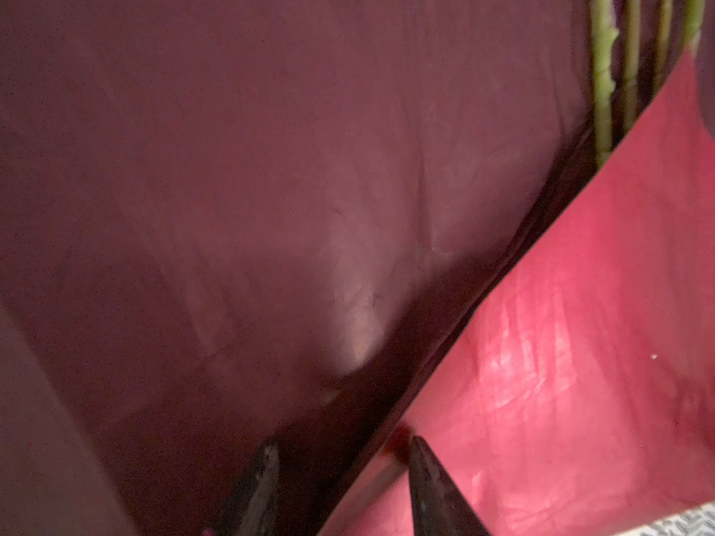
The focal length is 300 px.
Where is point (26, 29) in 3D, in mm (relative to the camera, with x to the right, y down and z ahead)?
(-84, -57, 75)

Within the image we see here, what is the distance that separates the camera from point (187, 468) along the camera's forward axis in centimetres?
8.6

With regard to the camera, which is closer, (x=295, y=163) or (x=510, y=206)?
(x=295, y=163)

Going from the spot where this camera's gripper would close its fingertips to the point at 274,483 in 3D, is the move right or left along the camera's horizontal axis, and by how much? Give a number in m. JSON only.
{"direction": "left", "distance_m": 0.019}

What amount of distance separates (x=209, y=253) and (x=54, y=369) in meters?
0.050

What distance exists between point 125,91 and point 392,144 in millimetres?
77

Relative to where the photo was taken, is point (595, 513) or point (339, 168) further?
point (595, 513)

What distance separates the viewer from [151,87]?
82mm

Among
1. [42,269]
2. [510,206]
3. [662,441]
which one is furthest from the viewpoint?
[662,441]

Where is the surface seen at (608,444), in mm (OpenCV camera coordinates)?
(105, 69, 127)

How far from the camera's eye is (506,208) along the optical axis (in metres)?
0.113

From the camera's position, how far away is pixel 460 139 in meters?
0.108

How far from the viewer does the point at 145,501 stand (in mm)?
83

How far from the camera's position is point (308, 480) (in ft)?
0.315

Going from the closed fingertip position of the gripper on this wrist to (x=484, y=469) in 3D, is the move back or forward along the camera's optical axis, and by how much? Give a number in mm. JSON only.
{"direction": "forward", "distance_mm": 21}

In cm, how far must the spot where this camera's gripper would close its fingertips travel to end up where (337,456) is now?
0.9

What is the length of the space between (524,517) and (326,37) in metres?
0.177

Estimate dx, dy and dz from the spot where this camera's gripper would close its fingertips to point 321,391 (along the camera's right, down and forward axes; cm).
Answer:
(-0.8, -1.7, 0.6)

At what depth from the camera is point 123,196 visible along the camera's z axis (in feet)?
0.266

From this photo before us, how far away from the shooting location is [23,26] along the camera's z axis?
74mm

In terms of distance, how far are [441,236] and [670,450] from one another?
0.472ft

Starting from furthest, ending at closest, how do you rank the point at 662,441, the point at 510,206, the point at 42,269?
the point at 662,441
the point at 510,206
the point at 42,269

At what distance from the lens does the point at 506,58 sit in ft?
0.370

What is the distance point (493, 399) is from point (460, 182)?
75 millimetres

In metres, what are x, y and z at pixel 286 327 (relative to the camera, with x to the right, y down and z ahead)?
(-0.023, 0.018, 0.094)

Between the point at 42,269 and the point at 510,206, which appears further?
the point at 510,206

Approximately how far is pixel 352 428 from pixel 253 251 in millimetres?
64
